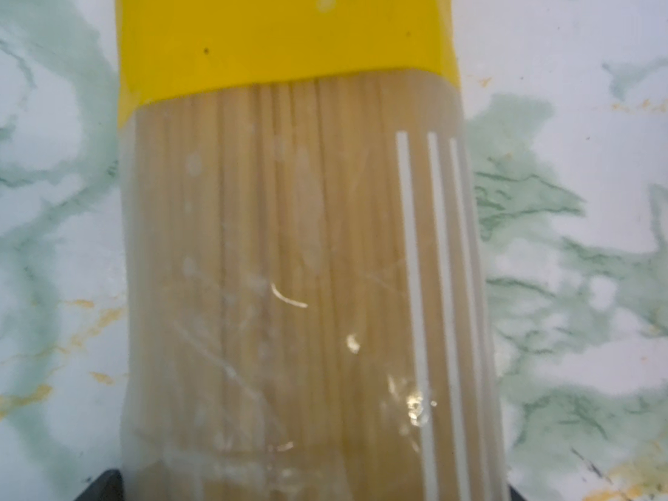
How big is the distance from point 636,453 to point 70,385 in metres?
0.143

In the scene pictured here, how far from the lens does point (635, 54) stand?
0.401 ft

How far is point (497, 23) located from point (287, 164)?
8.0 cm

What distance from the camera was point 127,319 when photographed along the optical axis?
0.320 feet

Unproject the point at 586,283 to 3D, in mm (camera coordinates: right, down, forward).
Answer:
(66, 8, 114)

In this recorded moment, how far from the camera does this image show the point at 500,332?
4.31 inches

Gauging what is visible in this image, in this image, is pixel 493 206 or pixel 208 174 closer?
pixel 208 174

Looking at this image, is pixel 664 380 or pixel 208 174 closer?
pixel 208 174

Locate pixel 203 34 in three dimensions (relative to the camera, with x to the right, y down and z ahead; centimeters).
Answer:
(-2.6, -4.0, 7.9)

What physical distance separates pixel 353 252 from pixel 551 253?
6.6 cm

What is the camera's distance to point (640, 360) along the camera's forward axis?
4.47 inches

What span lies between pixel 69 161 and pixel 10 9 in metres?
0.042

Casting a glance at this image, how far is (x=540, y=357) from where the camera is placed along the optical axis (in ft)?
0.362

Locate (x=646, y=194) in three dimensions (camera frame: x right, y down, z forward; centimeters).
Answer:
(8.3, -1.4, 11.8)

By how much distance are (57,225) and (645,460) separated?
6.29 inches

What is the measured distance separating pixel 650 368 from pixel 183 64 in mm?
133

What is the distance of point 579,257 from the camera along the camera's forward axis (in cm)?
11.4

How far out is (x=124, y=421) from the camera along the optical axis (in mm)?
95

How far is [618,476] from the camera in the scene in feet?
0.360

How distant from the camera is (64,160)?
99 mm

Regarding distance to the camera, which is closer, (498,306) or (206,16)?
(206,16)
